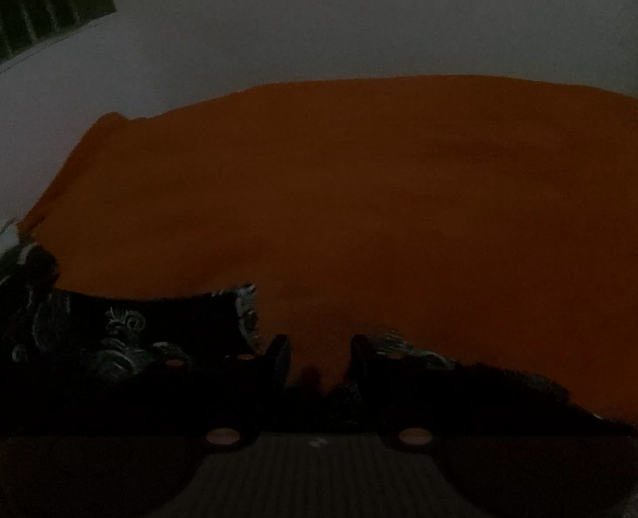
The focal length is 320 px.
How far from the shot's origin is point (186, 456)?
0.051 meters

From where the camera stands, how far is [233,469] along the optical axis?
49mm

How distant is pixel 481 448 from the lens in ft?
0.168

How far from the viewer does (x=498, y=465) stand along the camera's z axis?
0.046 metres

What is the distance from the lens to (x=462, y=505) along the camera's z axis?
39 millimetres

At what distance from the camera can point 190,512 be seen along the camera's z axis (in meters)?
0.037

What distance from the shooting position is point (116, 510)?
3.3 centimetres

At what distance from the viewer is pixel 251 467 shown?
5.0 cm

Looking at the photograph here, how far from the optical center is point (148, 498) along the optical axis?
0.123ft
